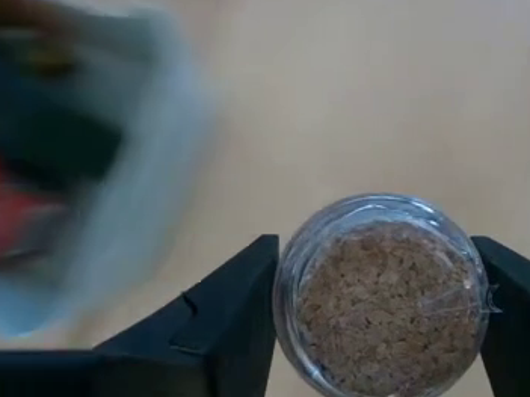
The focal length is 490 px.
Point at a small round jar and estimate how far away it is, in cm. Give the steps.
Position in the image: (382, 302)
Edge pixels: (303, 225), (457, 380)
Size in the image = sqrt((457 - 303)**2 + (380 - 225)**2) = 218 px
Physical size ~ 3.9 cm
Depth = focal length * physical size / size in the image = 490 * 3.9 / 218 = 8.8 cm
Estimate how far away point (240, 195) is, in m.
0.26
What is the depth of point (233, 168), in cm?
26.5
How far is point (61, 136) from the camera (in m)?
0.21
